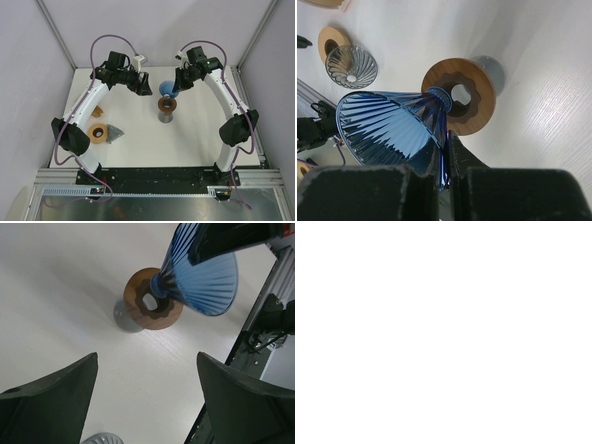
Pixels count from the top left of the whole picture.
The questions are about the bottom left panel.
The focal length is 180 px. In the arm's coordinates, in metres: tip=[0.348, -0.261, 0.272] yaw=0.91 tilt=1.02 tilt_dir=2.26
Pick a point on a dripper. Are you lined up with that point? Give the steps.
Dripper: at (207, 283)
Going straight down, the gripper lands at: (108, 354)
Offset right in the image: about 0.085 m
Offset up in the image: about 0.083 m
Image right, in the arm's axes = (cos(yaw), sin(yaw)) = (cos(0.91), sin(0.91)) = (0.614, 0.790)
Image up, in the arm's axes = (-sin(yaw), cos(yaw)) = (-0.790, 0.614)
Move = offset right * image right + offset up * image up = 0.085 * (0.614, 0.790) + 0.083 * (-0.790, 0.614) = (-0.013, 0.118) m
New position = tip + move = (0.348, -0.261) + (-0.013, 0.118) = (0.335, -0.143) m
Length of the move = sqrt((-0.013)^2 + 0.118^2) = 0.119 m
Lined up (within 0.02 m)? 0.119 >= 0.02, so no
